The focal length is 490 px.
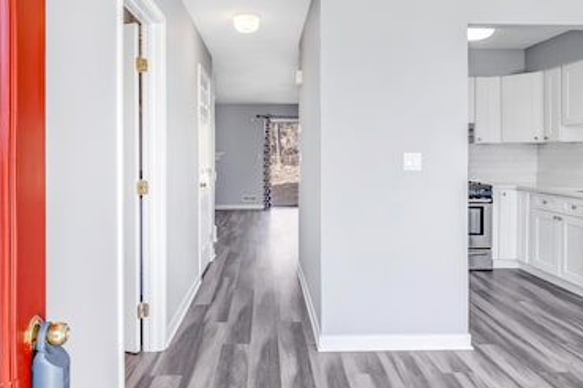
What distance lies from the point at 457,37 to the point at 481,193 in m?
2.46

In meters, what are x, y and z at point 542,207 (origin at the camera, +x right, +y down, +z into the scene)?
(2.46, 0.13, 4.78)

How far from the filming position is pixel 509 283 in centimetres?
476

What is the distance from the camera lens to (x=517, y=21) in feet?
10.4

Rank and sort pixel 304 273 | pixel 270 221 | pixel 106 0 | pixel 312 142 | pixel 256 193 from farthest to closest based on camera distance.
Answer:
pixel 256 193 → pixel 270 221 → pixel 304 273 → pixel 312 142 → pixel 106 0

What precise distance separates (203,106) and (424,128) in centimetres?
273

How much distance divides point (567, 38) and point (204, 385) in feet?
15.6

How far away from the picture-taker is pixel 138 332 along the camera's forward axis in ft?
10.1

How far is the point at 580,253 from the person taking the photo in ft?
13.8

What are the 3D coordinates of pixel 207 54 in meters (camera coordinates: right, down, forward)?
(-0.98, -1.64, 5.69)

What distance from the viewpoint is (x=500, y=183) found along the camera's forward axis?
553 cm

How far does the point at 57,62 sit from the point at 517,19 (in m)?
2.83

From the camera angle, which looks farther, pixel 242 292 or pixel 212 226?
pixel 212 226

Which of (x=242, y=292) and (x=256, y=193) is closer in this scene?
(x=242, y=292)

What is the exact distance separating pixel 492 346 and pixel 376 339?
29.9 inches

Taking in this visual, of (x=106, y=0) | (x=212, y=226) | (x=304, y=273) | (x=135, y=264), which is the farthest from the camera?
(x=212, y=226)

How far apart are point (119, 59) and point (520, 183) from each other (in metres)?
4.85

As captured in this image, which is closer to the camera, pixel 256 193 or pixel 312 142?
pixel 312 142

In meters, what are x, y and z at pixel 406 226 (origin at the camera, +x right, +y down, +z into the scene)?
(0.75, 0.21, 3.17)

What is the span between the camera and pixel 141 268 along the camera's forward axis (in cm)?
306

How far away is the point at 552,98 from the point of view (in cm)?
499

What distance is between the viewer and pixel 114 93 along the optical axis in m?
2.12

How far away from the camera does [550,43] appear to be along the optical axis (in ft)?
17.2
